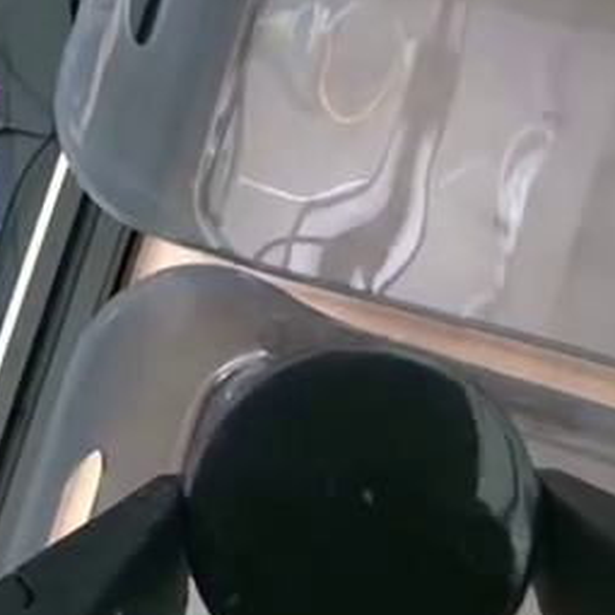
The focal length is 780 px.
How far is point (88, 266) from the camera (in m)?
0.205
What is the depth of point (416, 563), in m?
0.092
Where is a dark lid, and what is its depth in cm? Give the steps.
Position in the image: (360, 519)
Edges: (184, 502), (531, 542)
Span in the image = √((531 − 184)² + (542 − 502)²) = 349 px
Actual span ≈ 4.1 cm
Distance = focal length × actual span / span in the image = 780 × 4.1 / 349 = 9.2 cm
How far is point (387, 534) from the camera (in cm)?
9.2
